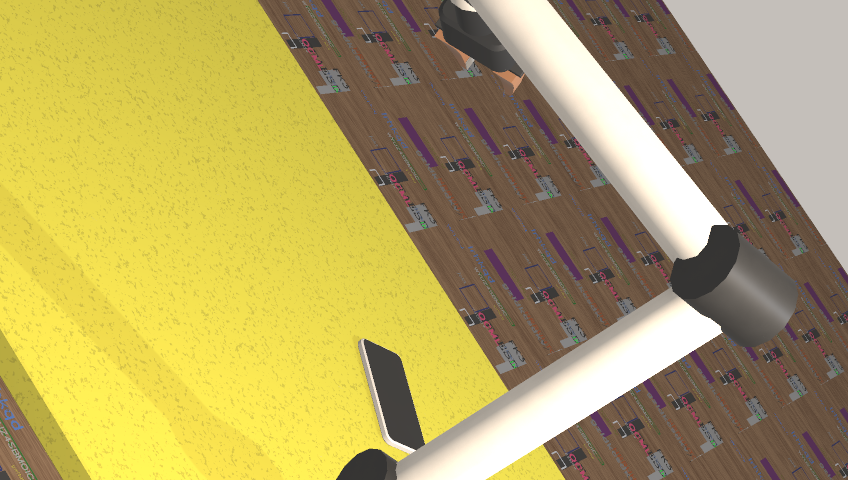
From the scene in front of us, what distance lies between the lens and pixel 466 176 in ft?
17.05

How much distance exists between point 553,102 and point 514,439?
0.31 meters

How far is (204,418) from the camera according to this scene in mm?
2293

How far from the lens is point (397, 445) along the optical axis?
253.9 cm

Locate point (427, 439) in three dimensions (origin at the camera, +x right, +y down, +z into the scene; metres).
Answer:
(0.004, 0.220, 2.610)

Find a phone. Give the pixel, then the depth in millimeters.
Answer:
(391,397), 2584 millimeters

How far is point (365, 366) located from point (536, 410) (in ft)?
1.55

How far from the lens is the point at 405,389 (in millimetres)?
2619

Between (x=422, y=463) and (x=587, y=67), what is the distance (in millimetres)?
399

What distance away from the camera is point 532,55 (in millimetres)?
2189

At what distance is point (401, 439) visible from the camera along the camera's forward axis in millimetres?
2548

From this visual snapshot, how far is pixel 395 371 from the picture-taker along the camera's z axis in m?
2.62

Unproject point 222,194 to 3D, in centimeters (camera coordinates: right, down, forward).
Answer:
(-21.9, -4.9, 257.3)

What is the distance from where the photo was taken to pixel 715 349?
573.9 cm

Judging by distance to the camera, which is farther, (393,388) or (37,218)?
(393,388)

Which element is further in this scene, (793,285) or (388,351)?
(388,351)

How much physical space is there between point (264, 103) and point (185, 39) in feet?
0.41

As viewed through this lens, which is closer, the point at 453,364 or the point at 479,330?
the point at 453,364
